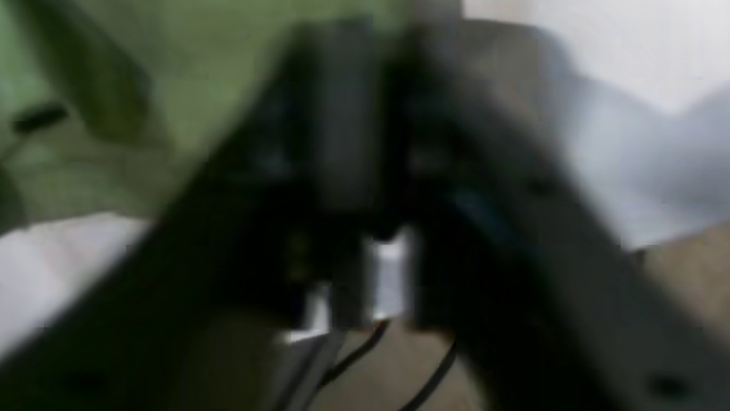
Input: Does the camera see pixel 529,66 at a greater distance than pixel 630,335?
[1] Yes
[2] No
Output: 1
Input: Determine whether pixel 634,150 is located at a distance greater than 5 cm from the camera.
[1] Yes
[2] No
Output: 1
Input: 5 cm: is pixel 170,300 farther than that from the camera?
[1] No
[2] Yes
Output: 2
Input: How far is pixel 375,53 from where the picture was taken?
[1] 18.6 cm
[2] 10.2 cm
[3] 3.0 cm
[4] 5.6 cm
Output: 2
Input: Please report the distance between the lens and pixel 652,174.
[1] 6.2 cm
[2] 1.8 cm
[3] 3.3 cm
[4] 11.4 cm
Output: 4
